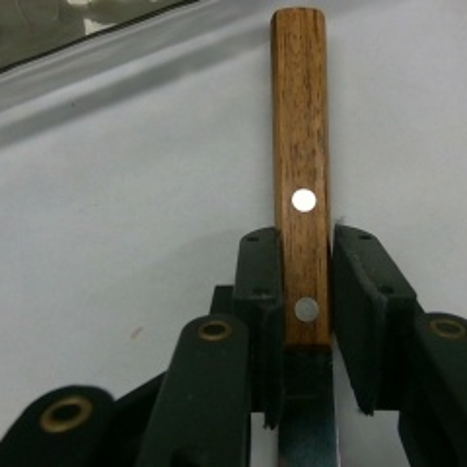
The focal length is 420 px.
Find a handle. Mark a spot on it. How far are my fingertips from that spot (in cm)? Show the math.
Where the fingertips would meet: at (306, 262), depth ≈ 11.4 cm
Handle: at (296, 24), depth ≈ 10.5 cm
Forward = object depth - fingertip depth = 10.5 - 11.4 = -0.9 cm
Right of the fingertips ≈ -0.3 cm
Down from the fingertips ≈ -6.0 cm
Total distance = √(forward² + right² + down²) = √((-0.9)² + (-0.3)² + (-6.0)²) = 6.1 cm
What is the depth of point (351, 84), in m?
0.130
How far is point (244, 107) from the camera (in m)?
0.128
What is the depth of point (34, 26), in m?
0.124
